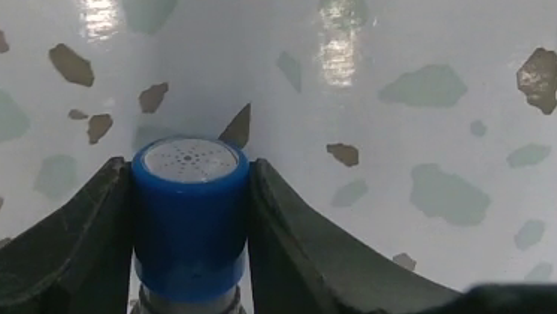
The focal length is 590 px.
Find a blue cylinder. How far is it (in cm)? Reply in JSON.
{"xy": [188, 180], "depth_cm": 12.3}
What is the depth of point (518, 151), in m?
0.161
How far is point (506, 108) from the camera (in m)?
0.156
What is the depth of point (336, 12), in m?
0.147
